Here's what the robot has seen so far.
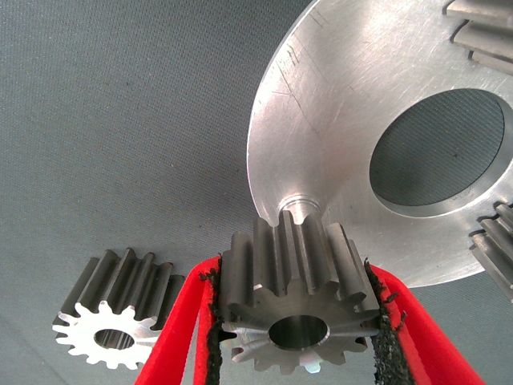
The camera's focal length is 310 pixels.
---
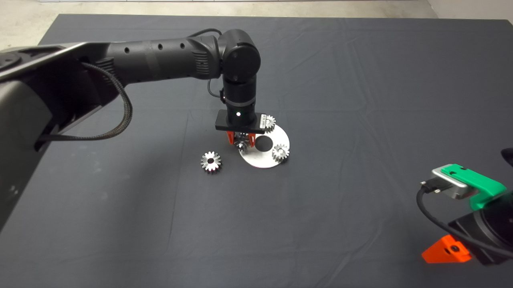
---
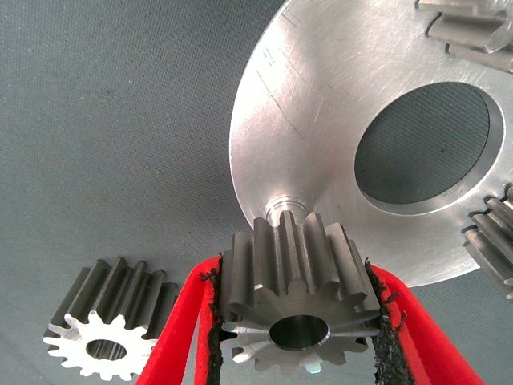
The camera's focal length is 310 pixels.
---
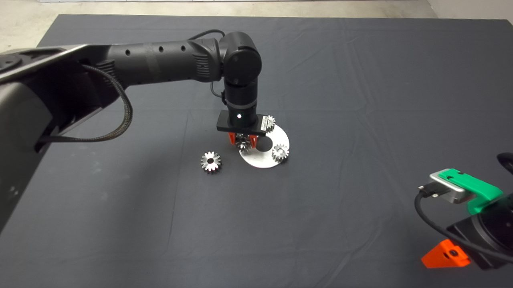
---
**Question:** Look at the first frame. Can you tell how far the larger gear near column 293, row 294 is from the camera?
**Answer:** about 7.4 centimeters

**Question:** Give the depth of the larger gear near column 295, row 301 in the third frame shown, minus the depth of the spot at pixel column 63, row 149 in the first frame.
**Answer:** -4.1 centimeters

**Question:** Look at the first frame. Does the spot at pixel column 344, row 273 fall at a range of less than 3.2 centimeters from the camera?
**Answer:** no

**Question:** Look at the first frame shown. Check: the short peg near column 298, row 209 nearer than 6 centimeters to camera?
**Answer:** no

